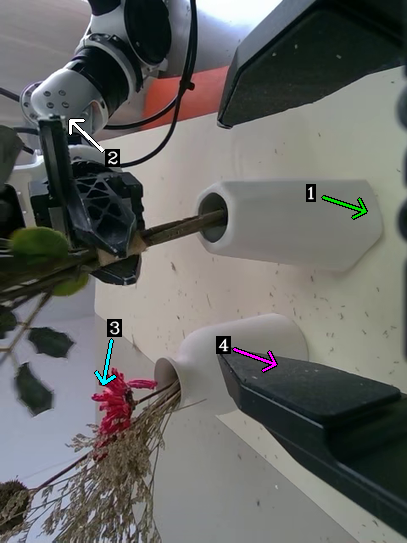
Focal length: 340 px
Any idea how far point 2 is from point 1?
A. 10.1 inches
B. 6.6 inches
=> A. 10.1 inches
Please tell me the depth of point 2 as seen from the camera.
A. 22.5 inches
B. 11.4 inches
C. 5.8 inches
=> B. 11.4 inches
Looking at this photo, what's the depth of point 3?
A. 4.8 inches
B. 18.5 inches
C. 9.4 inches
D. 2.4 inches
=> C. 9.4 inches
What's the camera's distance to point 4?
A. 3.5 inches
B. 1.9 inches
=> A. 3.5 inches
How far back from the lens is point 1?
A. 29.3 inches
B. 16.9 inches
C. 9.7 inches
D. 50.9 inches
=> C. 9.7 inches
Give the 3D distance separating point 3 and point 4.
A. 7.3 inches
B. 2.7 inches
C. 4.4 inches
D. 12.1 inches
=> A. 7.3 inches
